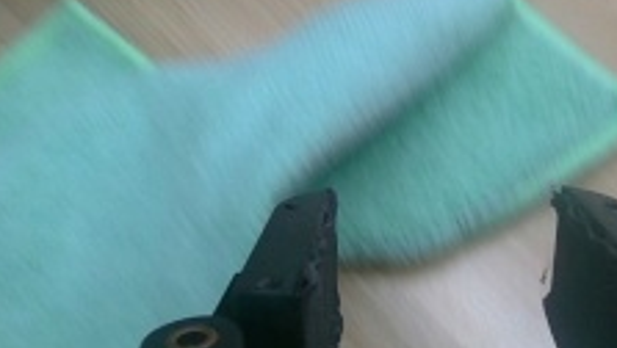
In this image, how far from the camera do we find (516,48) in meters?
0.20

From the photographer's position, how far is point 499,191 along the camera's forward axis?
0.18 m

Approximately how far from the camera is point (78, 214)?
19.7cm

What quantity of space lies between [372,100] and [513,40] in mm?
55

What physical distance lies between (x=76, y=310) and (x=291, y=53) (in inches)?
4.11

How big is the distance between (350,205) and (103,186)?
3.08 inches

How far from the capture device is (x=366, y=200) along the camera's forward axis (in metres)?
0.18

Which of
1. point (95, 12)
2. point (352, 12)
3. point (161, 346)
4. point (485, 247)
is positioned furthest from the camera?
point (95, 12)

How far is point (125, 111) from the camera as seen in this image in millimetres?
212

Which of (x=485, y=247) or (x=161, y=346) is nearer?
(x=161, y=346)

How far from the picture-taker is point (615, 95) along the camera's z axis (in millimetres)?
183

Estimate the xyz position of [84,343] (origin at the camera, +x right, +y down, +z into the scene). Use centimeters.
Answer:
(-6.2, 4.8, 17.8)

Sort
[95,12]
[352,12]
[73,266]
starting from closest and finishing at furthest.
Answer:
[73,266], [352,12], [95,12]

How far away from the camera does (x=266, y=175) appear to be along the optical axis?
0.19m

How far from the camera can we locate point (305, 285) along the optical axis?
0.253 ft

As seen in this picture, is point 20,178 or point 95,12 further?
point 95,12

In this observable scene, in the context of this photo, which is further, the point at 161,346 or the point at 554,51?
the point at 554,51

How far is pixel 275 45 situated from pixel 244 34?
0.01 metres

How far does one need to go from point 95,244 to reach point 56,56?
7.7 cm

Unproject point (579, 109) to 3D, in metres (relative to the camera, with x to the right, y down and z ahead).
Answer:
(0.087, -0.021, 0.183)

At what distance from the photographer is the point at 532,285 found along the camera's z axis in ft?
0.53

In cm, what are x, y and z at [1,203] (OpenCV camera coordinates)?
(-9.5, 1.0, 20.4)

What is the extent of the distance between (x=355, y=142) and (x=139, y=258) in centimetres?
7.4
